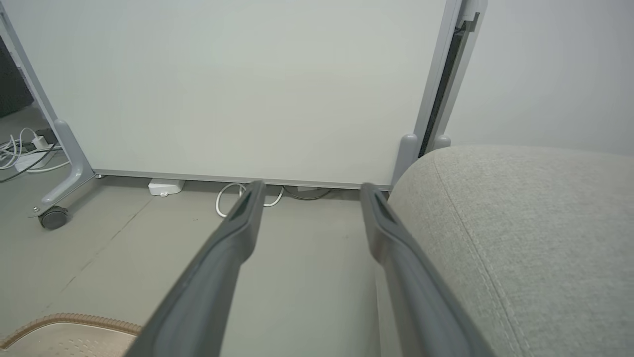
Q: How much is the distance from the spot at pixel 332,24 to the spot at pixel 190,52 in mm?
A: 313 mm
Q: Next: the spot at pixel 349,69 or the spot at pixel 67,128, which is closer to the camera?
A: The spot at pixel 349,69
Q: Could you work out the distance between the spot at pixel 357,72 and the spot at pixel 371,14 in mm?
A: 108 mm
